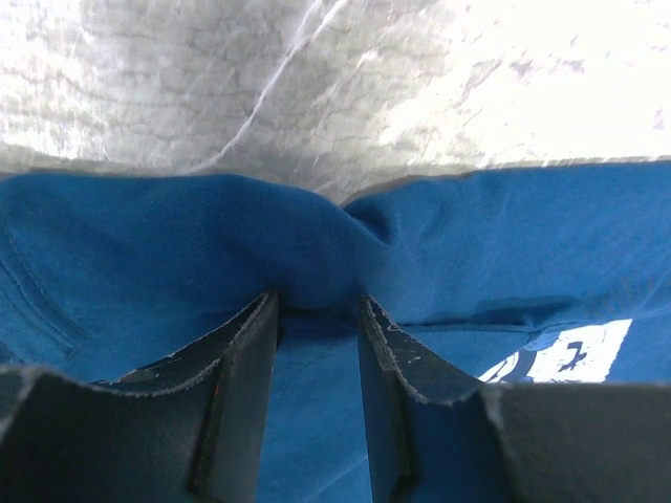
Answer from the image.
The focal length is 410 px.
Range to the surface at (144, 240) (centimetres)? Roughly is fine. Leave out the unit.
12
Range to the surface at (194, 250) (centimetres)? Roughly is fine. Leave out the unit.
13
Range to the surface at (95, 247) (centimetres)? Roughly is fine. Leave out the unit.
12
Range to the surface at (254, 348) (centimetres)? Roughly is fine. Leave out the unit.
11
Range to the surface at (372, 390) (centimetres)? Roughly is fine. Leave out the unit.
10
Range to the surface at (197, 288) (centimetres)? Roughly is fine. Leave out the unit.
13
